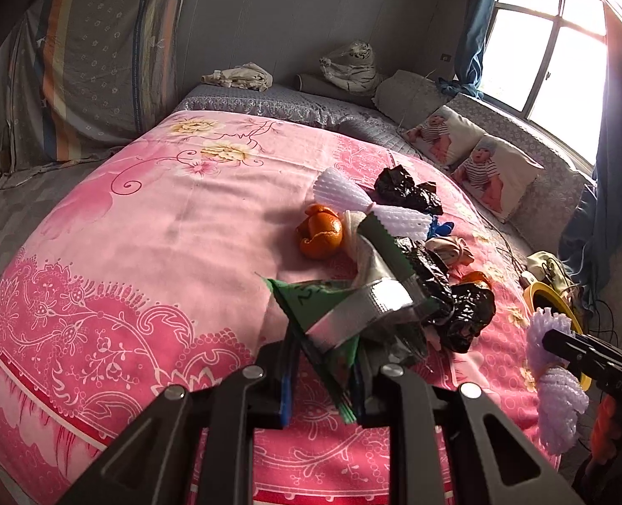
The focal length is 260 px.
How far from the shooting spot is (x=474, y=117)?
120.5 cm

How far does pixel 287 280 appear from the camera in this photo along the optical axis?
9.05 inches

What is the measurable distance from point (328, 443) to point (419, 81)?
2.319m

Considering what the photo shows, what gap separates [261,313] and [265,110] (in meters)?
1.368

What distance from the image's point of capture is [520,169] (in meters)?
0.849

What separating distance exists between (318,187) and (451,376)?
0.835 ft

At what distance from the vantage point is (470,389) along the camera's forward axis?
2.39 inches

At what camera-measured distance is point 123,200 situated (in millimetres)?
253

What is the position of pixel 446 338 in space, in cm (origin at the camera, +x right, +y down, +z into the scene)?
(11.0, 7.0, 18.0)

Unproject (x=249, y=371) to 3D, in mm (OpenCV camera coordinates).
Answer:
(-21, 39, 77)

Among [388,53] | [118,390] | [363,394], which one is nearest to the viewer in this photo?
[363,394]

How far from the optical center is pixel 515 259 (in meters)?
0.651

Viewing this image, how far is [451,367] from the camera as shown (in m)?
0.196

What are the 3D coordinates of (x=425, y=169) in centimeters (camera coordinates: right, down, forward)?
(26.6, -19.7, 53.9)

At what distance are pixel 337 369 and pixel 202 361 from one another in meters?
0.116

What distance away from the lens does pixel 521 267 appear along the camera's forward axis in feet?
2.062

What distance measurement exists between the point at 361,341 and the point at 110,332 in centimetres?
18.3

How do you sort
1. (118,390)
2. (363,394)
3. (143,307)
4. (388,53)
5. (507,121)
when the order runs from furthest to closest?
(388,53), (507,121), (143,307), (118,390), (363,394)

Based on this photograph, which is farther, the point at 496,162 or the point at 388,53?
the point at 388,53

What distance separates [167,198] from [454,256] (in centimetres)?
36.1

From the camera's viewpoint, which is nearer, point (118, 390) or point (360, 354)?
point (360, 354)

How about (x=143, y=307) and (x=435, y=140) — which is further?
(x=435, y=140)

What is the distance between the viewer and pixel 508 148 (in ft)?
2.936
